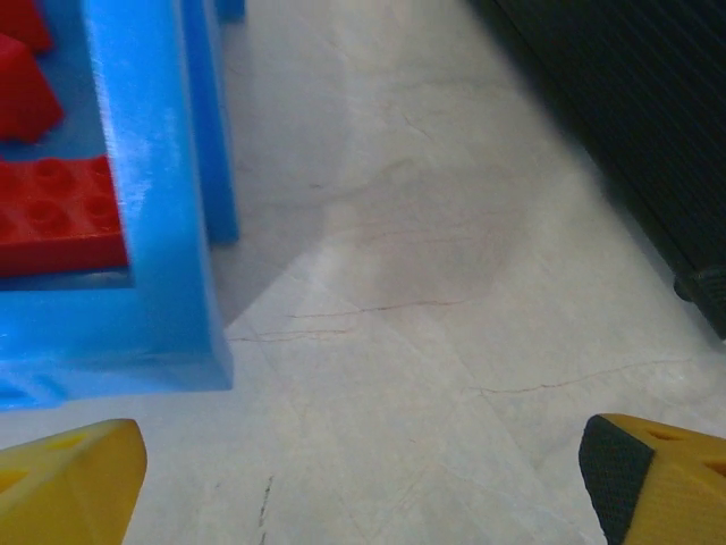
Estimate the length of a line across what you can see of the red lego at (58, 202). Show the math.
True span ≈ 3.0 cm
Edges: (56, 159), (63, 271)
Span in the image = √((63 - 56)² + (271 - 159)²) = 112 px
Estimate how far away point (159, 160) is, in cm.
7.2
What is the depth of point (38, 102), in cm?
15.9
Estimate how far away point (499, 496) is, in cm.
13.3
